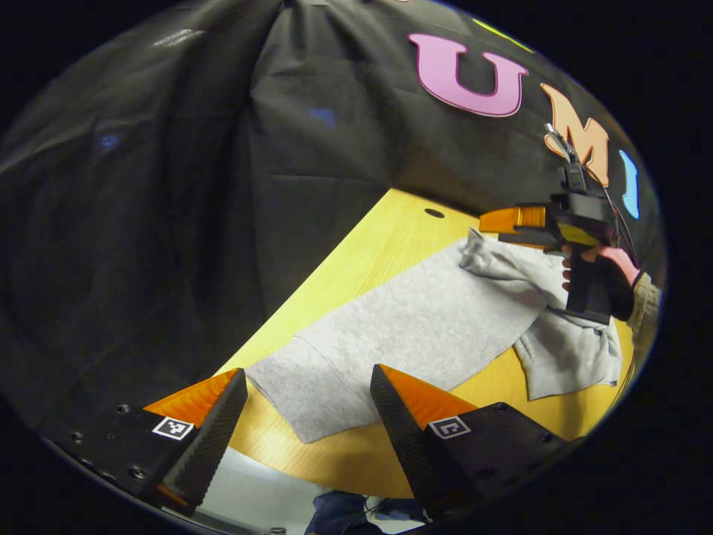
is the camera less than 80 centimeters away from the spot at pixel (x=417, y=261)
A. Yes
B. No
A.

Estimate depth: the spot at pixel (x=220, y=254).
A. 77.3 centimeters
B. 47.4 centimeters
B.

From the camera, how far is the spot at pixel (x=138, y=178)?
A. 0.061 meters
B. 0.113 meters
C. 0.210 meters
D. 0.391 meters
C.

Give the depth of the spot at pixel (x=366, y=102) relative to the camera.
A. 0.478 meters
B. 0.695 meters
A.

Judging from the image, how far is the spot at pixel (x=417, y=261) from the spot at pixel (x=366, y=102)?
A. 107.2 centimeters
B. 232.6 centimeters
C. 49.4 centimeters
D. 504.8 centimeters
C.

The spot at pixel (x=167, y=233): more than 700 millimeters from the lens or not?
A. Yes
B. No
B.

